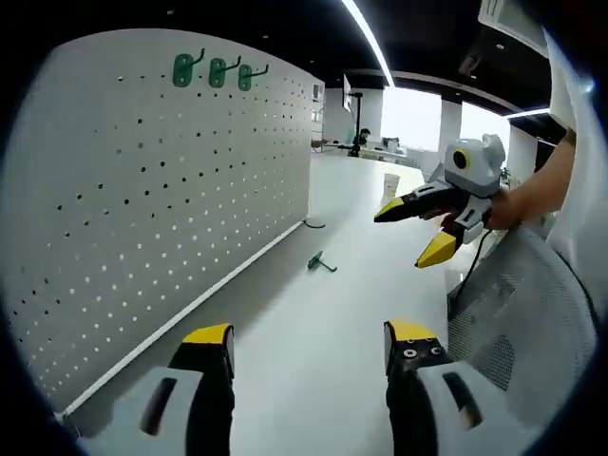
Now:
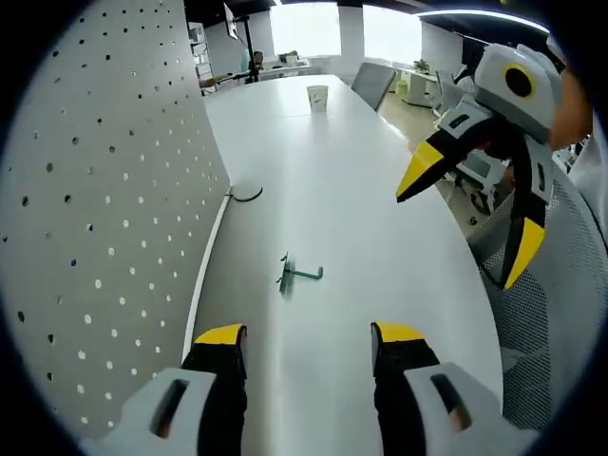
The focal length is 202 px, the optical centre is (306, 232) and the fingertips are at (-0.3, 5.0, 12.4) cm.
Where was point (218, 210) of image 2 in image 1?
[291, 226]
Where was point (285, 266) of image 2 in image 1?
[317, 257]
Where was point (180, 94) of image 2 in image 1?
[293, 139]
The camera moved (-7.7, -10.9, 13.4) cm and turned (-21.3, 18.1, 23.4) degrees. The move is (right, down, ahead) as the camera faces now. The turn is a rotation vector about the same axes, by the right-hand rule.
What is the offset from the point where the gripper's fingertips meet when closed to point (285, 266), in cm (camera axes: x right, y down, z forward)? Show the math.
Match in image 1: (317, 257)
Lens distortion: small
With the camera's turn undone = (317, 257) rotated by (21.3, -18.1, -23.4) degrees = (246, 189)
Parallax in y = 189 - 266 = -77 px
Pixels from centre = 189 - 232 = -43 px
Depth = (focal length * move down - pixels from centre * move ahead) / parallax = (202 * (-10.9) - (-43) * 13.4) / (-77) = (-2201.8 - (-576.2)) / (-77) = -1625.6 / (-77) = 21.1 cm
Right of the camera = (x - centre x) * depth / focal length = (285 - 306) * 21.1 / 202 = -2.2 cm
Down from the camera = (y - centre y) * depth / focal length = (266 - 232) * 21.1 / 202 = 3.6 cm
From the fingertips = (right, down, depth) - fingertips = (-2.2, 3.6, 21.1) - (-0.3, 5.0, 12.4) = (-1.9, -1.4, 8.7) cm
Is that point where the fingertips would close? no
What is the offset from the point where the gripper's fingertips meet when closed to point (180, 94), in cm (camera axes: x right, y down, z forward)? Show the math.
Match in image 1: (293, 139)
Lens distortion: too large to triangulate
Depth by eye ~ 15.1 cm
Right of the camera ~ -14.1 cm
Down from the camera ~ -15.3 cm
From the fingertips = (right, down, depth) - fingertips = (-14.1, -15.3, 15.1) - (-0.3, 5.0, 12.4) = (-13.8, -20.3, 2.7) cm
Is that point where the fingertips would close? no
